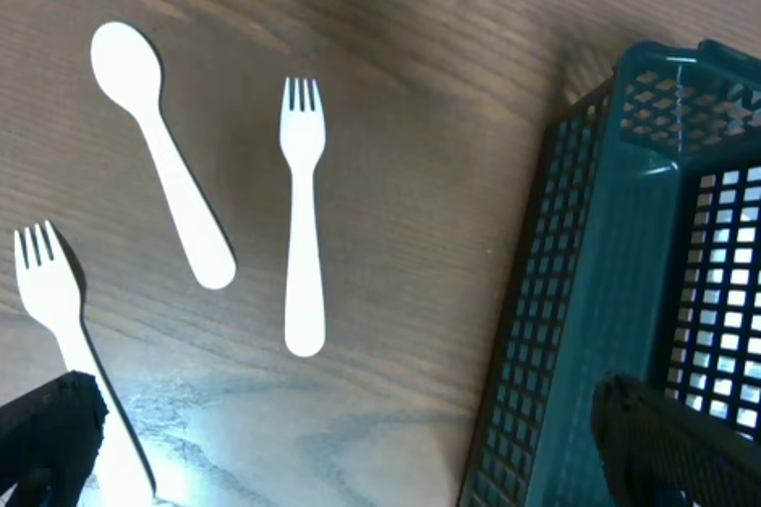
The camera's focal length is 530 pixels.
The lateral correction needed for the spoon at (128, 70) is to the left.
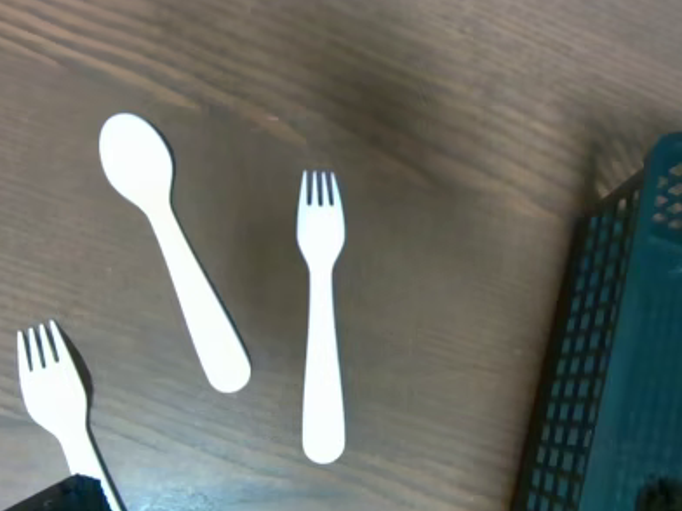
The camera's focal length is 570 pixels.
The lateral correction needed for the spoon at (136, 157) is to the left.
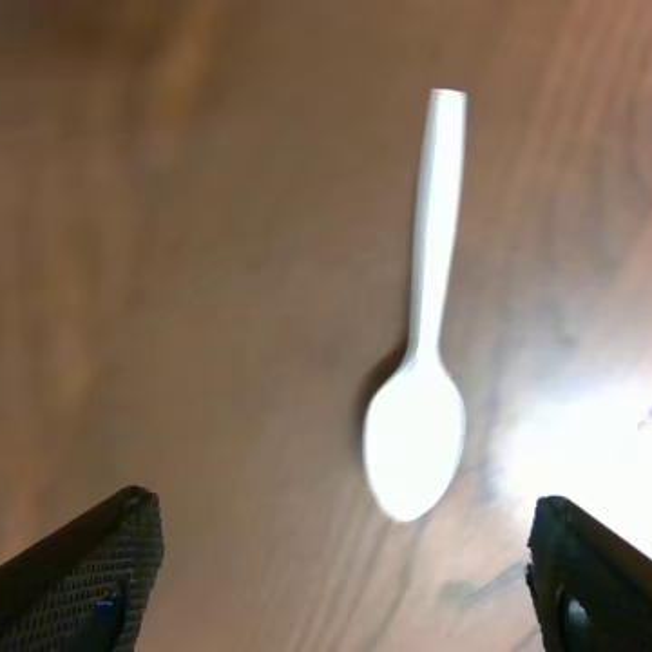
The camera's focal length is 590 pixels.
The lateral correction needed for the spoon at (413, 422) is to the right.
